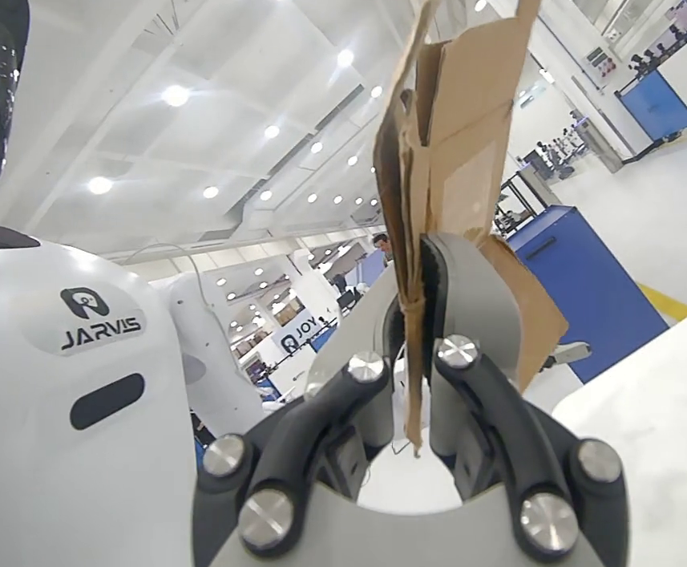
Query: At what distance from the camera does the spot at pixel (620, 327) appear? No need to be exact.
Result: Around 1.4m.
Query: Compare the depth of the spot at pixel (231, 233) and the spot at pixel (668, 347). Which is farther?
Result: The spot at pixel (231, 233).
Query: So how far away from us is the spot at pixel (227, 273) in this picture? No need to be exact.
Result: Around 7.0m.
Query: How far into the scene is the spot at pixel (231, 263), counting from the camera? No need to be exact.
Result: Around 7.0m.
